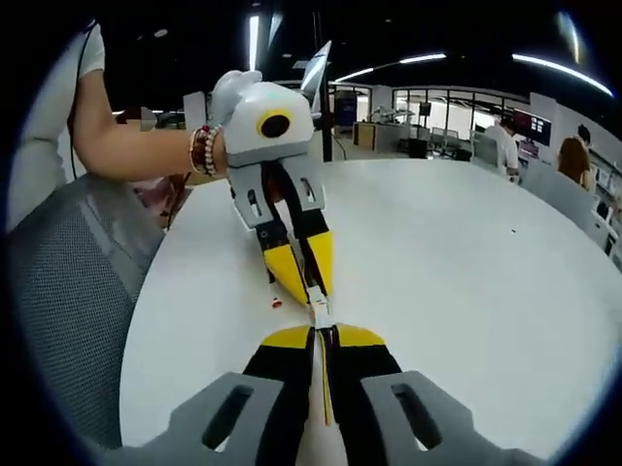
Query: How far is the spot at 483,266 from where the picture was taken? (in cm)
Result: 19.9 centimetres.
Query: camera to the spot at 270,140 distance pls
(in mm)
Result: Roughly 148 millimetres.
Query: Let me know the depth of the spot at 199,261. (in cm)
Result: 22.7 centimetres or so.
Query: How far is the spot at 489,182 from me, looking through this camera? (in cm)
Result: The camera is 53.7 centimetres from the spot at 489,182.
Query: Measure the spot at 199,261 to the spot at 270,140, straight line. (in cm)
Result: Roughly 17.5 centimetres.
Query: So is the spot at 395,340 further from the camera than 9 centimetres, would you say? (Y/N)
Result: Y
